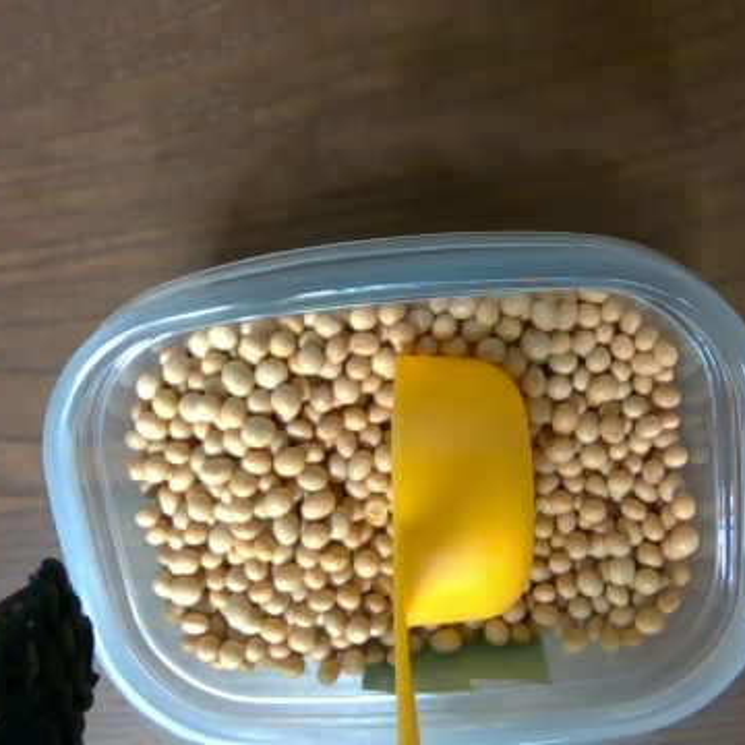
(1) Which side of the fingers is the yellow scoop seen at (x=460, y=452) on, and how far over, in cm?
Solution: right by 1.4 centimetres
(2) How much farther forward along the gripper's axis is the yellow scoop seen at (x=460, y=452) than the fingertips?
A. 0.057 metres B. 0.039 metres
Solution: A. 0.057 metres
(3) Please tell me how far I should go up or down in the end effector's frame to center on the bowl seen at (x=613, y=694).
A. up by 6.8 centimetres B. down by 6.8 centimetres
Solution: B. down by 6.8 centimetres
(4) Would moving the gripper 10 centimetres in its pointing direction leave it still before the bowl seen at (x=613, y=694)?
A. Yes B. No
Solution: B. No
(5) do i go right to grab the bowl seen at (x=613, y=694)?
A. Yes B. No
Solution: A. Yes
